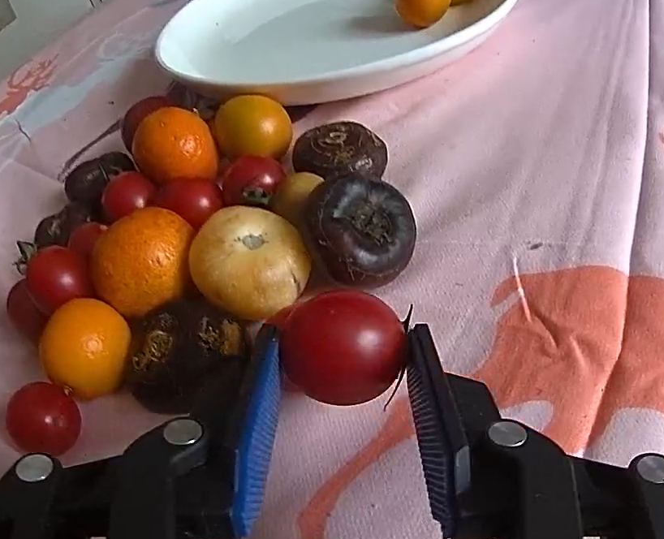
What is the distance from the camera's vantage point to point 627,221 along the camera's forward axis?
0.562 feet

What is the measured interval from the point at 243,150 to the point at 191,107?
0.347ft

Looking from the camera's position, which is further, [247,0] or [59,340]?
[247,0]

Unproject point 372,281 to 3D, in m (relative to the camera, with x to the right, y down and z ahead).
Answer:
(0.013, 0.004, 0.169)

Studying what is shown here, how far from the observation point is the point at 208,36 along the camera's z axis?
13.85 inches

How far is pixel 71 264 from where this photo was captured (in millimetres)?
179

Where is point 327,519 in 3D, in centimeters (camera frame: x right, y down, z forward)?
(-0.2, 7.1, 12.8)

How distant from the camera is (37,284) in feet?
0.57

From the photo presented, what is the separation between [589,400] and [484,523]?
85 millimetres

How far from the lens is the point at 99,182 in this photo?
0.800ft

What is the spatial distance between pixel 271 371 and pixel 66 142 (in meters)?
0.31

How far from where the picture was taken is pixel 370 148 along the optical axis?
0.695ft

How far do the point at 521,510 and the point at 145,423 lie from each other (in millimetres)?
139

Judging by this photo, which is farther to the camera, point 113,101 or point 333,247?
point 113,101

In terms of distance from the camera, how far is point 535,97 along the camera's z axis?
23.5cm

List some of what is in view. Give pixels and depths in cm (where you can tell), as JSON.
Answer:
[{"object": "red tomato", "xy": [344, 347], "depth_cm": 11.3}, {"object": "white plate", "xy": [263, 75]}]

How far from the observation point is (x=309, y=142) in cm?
21.7

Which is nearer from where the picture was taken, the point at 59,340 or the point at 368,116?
the point at 59,340
